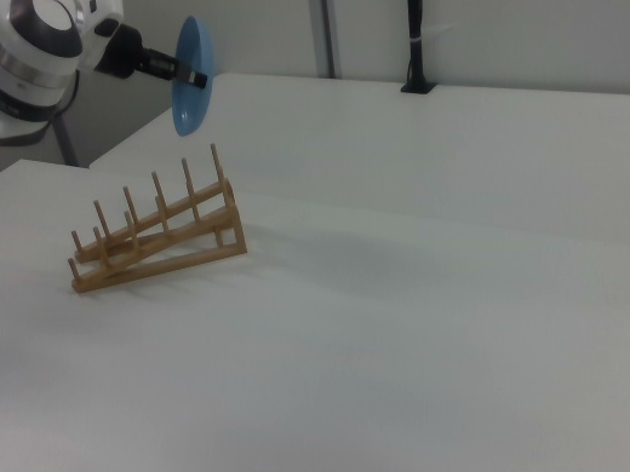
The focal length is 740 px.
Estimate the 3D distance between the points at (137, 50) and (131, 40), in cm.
1.5
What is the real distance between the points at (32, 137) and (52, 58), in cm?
12.0
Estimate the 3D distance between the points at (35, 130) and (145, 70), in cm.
20.3
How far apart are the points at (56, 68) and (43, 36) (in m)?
0.039
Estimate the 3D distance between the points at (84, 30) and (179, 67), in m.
0.148
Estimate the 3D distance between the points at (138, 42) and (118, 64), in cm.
4.3
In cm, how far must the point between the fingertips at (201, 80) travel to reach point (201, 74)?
1.5
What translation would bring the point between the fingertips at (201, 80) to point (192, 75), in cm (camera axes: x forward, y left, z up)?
-2.9, 1.0, 0.1
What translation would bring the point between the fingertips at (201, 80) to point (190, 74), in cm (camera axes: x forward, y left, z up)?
-2.8, 1.2, 0.3
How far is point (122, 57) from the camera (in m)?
1.017
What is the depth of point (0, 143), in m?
0.904
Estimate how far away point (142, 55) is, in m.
1.032
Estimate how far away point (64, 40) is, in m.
0.872
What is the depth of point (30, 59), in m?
0.857
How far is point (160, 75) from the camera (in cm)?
107.9
